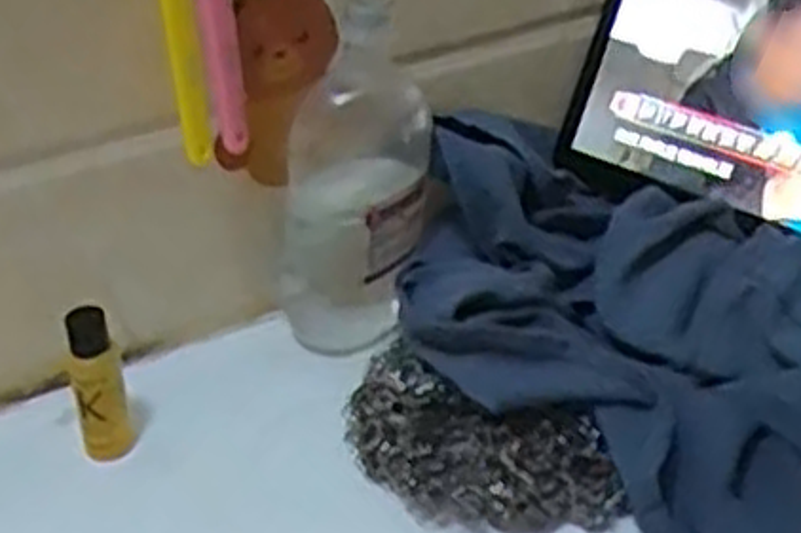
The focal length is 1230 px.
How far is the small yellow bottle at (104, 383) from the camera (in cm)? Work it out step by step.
Edge pixels: (81, 305), (113, 461)
True size ~ 6.7 cm
Apparent size = sqrt((113 - 81)**2 + (461 - 305)**2) = 159 px
Depth = focal length * true size / apparent size = 1230 * 6.7 / 159 = 51.8 cm
